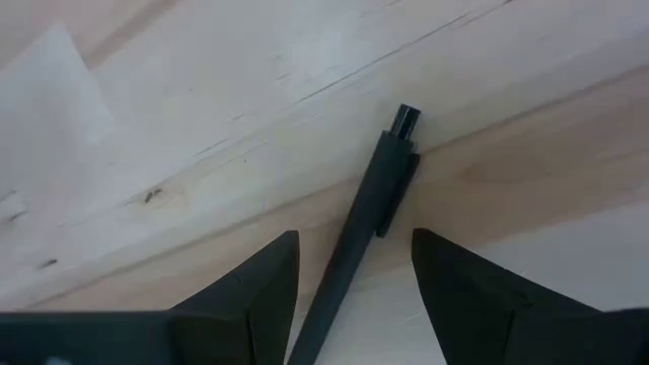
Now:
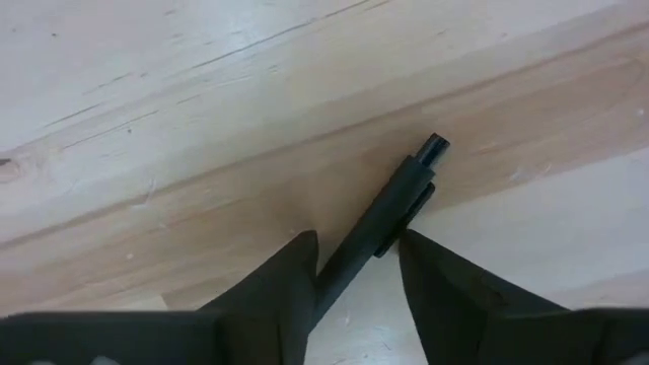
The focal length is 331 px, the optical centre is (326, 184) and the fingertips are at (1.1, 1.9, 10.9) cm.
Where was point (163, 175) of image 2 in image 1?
[272, 198]
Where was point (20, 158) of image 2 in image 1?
[167, 188]
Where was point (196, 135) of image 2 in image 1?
[299, 161]
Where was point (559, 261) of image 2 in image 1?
out of view
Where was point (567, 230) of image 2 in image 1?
out of view
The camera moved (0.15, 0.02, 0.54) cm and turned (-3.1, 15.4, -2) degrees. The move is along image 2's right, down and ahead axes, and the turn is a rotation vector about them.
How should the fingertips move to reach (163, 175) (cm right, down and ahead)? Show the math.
In image 1: (272, 198)
Lens distortion: small, but the shift is too small to rely on once the turn is undone
Estimated depth ~ 10.0 cm
Right of the camera = (x - centre x) * depth / focal length = (163 - 326) * 10.0 / 331 = -4.9 cm
Down from the camera = (y - centre y) * depth / focal length = (175 - 184) * 10.0 / 331 = -0.3 cm
Offset = (right, down, depth) - fingertips = (-4.9, -0.3, 10.0) - (1.1, 1.9, 10.9) = (-6.0, -2.2, -0.9) cm
Between the fingers? no
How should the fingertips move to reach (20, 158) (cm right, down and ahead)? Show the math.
In image 1: (167, 188)
Lens distortion: small, but the shift is too small to rely on once the turn is undone
Estimated depth ~ 9.8 cm
Right of the camera = (x - centre x) * depth / focal length = (20 - 326) * 9.8 / 331 = -9.1 cm
Down from the camera = (y - centre y) * depth / focal length = (158 - 184) * 9.8 / 331 = -0.8 cm
Offset = (right, down, depth) - fingertips = (-9.1, -0.8, 9.8) - (1.1, 1.9, 10.9) = (-10.2, -2.7, -1.1) cm
Between the fingers? no
